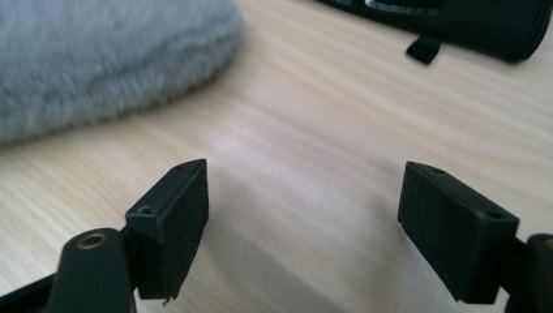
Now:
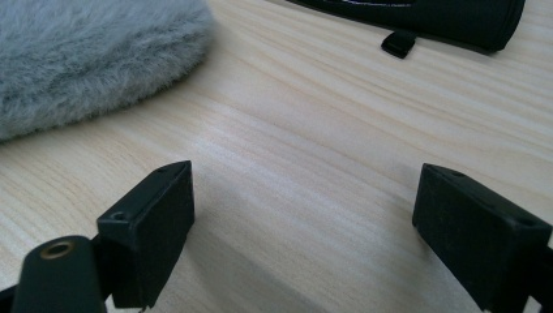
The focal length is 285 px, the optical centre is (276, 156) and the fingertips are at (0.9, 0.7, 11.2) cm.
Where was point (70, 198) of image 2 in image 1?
[102, 193]
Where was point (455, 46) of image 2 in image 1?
[480, 53]
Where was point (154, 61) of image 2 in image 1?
[188, 63]
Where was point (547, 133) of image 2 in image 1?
out of view
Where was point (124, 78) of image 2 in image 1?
[159, 79]
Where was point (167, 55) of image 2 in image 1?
[201, 57]
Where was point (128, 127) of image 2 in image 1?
[157, 125]
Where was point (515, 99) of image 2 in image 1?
[537, 111]
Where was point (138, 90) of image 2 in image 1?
[171, 90]
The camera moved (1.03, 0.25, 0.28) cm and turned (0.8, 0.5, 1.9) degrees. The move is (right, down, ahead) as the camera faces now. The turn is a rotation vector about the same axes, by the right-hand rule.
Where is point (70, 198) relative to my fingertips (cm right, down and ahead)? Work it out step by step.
In image 1: (102, 193)
Lens distortion: small
Corrected for the turn = (102, 193) rotated by (-0.8, -0.5, -1.9) degrees = (100, 203)
Shift in x = 100 - 70 = 30 px
Pixels from centre = 100 - 276 = -176 px
Depth = (focal length * move right - pixels from centre * move ahead) / shift = (285 * 1.03 - (-176) * 0.28) / 30 = (293.55 - (-49.28)) / 30 = 342.83 / 30 = 11.4 cm
Right of the camera = (x - centre x) * depth / focal length = (70 - 276) * 11.4 / 285 = -8.2 cm
Down from the camera = (y - centre y) * depth / focal length = (198 - 156) * 11.4 / 285 = 1.7 cm
Offset = (right, down, depth) - fingertips = (-8.2, 1.7, 11.4) - (0.9, 0.7, 11.2) = (-9.1, 1.0, 0.2) cm
Between the fingers? no
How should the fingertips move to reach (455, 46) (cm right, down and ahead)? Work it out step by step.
In image 1: (480, 53)
Lens distortion: small
Corrected for the turn = (480, 53) rotated by (-0.8, -0.5, -1.9) degrees = (472, 52)
Shift in x = 472 - 455 = 17 px
Pixels from centre = 472 - 276 = 196 px
Depth = (focal length * move right - pixels from centre * move ahead) / shift = (285 * 1.03 - 196 * 0.28) / 17 = (293.55 - 54.88) / 17 = 238.67 / 17 = 14.0 cm
Right of the camera ~ 8.9 cm
Down from the camera ~ -5.5 cm
Offset = (right, down, depth) - fingertips = (8.9, -5.5, 14.0) - (0.9, 0.7, 11.2) = (8.0, -6.2, 2.8) cm
Between the fingers? no
